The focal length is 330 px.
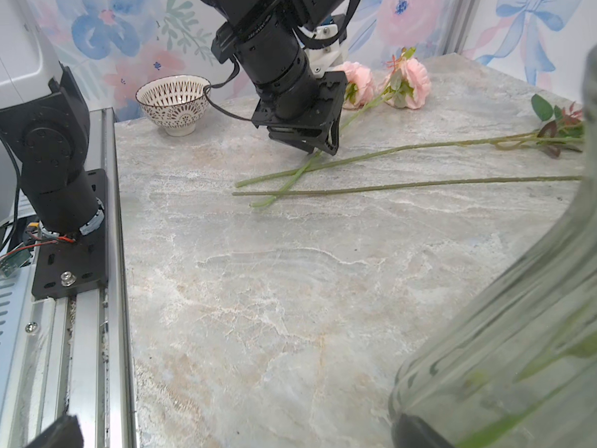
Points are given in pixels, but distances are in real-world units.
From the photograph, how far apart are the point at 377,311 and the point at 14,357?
1.020 ft

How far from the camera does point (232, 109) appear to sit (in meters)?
0.583

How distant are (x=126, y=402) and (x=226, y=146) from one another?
1.157 ft

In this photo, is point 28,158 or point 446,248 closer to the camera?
point 28,158

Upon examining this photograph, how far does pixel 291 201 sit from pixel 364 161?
12.8cm

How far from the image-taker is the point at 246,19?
0.935ft

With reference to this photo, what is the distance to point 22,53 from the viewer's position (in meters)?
0.232

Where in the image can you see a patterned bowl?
(173,100)

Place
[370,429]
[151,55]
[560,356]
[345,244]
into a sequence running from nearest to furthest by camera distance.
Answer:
[560,356] → [370,429] → [345,244] → [151,55]

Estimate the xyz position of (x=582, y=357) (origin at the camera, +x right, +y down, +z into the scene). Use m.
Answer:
(0.094, 0.043, 0.131)

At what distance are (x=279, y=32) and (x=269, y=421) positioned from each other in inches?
11.79

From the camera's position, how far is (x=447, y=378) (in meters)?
0.179

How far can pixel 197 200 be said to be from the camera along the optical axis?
0.400 m

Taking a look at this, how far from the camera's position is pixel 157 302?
292 mm

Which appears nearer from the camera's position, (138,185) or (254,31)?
(254,31)

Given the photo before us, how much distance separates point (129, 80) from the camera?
56.8cm

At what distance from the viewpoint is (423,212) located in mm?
404

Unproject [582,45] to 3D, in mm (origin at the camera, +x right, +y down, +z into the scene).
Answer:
(433, -258, 632)
